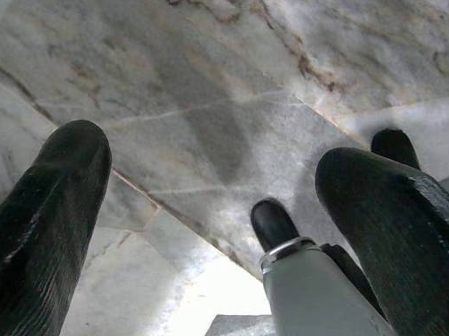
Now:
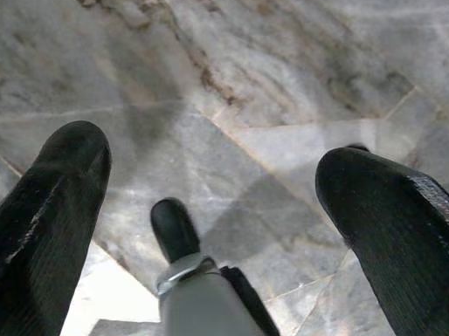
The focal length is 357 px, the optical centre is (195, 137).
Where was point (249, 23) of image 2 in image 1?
[344, 2]
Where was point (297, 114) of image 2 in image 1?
[403, 94]
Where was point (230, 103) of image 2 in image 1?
[331, 89]
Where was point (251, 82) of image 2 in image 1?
[351, 65]
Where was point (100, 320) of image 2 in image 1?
[217, 315]
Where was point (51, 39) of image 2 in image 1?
[142, 41]
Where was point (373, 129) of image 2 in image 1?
out of view
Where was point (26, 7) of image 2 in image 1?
[113, 11]
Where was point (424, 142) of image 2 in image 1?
out of view
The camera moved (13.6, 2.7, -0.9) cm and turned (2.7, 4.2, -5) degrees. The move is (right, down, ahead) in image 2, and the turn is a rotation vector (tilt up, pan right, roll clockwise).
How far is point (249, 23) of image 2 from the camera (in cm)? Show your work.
In image 1: (344, 2)
Lens distortion: small
With the camera's turn undone = (344, 2) rotated by (-2.7, -4.2, 5) degrees = (322, 36)
Disparity in x = 322 − 249 = 73 px
Pixels from centre = 322 − 195 = 127 px
Depth = (focal length × move right − pixels from centre × move ahead) / disparity = (357 × 13.6 − 127 × (-0.9)) / 73 = (4855.2 − (-114.3)) / 73 = 4969.5 / 73 = 68.1 cm
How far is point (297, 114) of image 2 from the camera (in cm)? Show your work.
In image 1: (403, 94)
Lens distortion: small
With the camera's turn undone = (403, 94) rotated by (-2.7, -4.2, 5) degrees = (371, 129)
Disparity in x = 371 − 297 = 74 px
Pixels from centre = 371 − 195 = 176 px
Depth = (focal length × move right − pixels from centre × move ahead) / disparity = (357 × 13.6 − 176 × (-0.9)) / 74 = (4855.2 − (-158.4)) / 74 = 5013.6 / 74 = 67.8 cm
